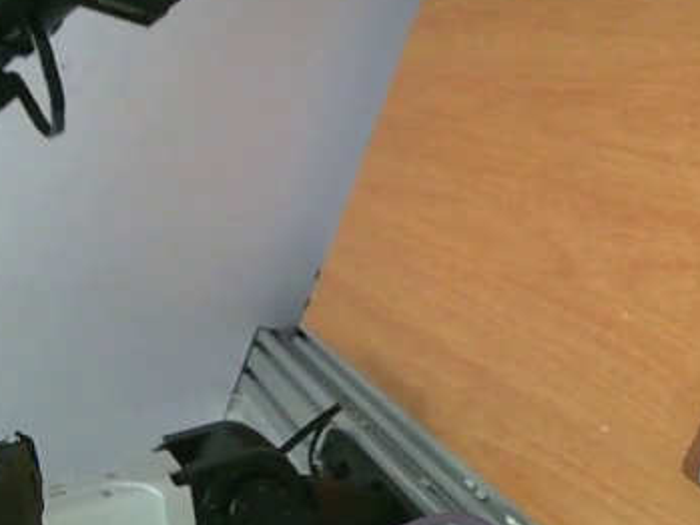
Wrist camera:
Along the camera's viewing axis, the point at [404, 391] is 58 centimetres out.
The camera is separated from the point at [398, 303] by 62 centimetres.
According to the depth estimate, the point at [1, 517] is 9 centimetres from the camera.
